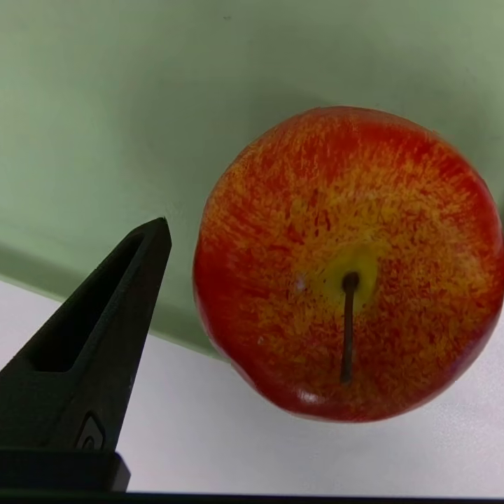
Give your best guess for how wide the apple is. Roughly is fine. ~3 inches.
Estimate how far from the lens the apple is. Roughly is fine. ~4 inches.
